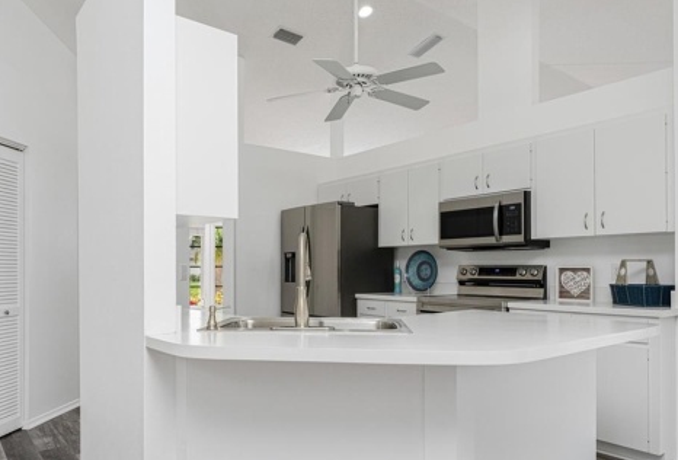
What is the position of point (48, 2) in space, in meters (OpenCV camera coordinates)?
(-2.07, -1.60, 3.80)

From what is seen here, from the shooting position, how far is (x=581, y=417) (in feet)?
7.69

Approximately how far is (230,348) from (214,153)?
38.3 inches

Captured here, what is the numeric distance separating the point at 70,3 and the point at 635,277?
4358 millimetres

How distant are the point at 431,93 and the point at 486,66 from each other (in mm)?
2272

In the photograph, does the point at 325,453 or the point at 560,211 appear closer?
the point at 325,453

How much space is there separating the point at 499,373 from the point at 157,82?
5.19 ft

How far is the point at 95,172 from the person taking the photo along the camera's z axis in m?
2.38

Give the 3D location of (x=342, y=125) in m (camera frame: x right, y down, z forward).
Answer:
(0.01, -1.15, 6.28)

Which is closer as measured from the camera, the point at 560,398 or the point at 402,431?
the point at 402,431

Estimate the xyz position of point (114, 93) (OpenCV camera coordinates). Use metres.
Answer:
(-0.93, -0.55, 2.19)

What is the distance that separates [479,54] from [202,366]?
11.7 feet

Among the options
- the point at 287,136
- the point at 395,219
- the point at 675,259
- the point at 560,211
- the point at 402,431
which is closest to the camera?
the point at 402,431

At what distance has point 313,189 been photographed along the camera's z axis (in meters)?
5.99

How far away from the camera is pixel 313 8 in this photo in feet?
14.5

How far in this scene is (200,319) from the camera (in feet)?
8.00

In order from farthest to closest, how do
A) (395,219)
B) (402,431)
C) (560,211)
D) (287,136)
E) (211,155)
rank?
1. (287,136)
2. (395,219)
3. (560,211)
4. (211,155)
5. (402,431)

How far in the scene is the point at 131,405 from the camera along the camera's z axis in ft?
6.22

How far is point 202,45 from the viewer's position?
2196 millimetres

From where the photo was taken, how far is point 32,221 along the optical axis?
3667mm

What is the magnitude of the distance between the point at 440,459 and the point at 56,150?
143 inches

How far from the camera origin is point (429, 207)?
4822mm

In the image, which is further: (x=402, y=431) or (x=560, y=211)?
(x=560, y=211)
